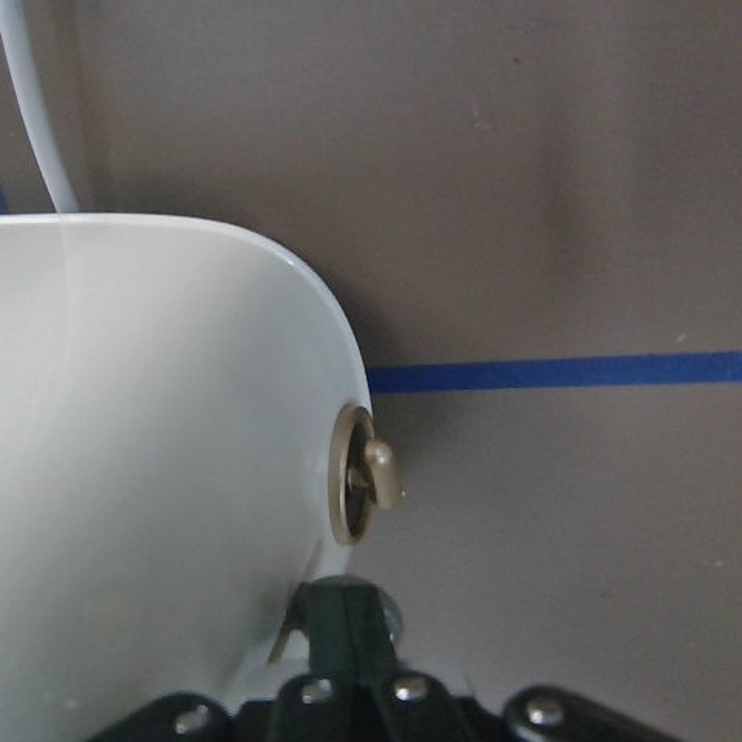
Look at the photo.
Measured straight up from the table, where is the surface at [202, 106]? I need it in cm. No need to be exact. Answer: 0 cm.
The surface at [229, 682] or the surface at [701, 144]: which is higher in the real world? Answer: The surface at [229, 682].
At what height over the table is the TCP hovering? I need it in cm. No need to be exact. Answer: 9 cm.
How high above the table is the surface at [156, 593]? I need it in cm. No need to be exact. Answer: 12 cm.
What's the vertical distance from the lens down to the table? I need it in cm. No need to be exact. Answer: 19 cm.
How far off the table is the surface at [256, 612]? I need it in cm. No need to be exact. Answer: 10 cm.
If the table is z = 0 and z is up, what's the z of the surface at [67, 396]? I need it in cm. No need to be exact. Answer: 10 cm.
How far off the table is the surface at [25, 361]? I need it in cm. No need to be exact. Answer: 9 cm.
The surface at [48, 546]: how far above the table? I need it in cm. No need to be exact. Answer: 12 cm.
